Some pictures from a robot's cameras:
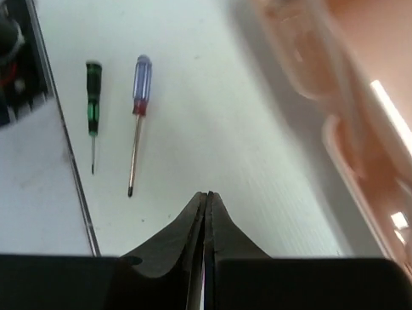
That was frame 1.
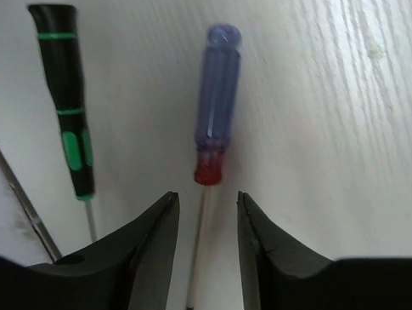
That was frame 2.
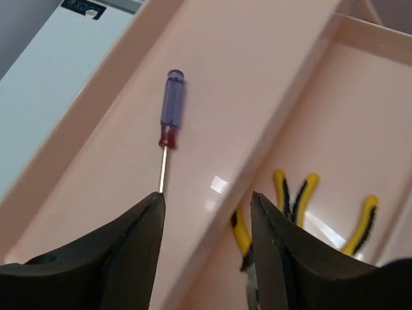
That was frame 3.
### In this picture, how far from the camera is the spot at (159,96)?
The spot at (159,96) sits about 0.32 meters away.

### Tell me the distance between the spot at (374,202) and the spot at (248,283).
They're about 0.13 meters apart.

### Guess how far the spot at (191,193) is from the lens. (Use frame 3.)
Depth: 0.28 meters.

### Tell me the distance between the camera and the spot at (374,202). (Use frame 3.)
It's 0.29 meters away.

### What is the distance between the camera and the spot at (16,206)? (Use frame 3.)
0.29 meters from the camera.

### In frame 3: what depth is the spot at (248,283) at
About 0.30 meters.

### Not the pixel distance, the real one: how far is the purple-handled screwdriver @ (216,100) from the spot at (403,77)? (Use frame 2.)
Roughly 0.08 meters in a straight line.

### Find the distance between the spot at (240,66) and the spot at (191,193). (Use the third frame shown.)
Estimated: 0.12 meters.

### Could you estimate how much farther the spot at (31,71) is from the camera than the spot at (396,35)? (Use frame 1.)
Around 0.31 meters, I think.

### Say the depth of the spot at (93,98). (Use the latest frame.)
Its depth is about 0.31 meters.

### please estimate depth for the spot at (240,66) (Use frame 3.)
0.31 meters or so.

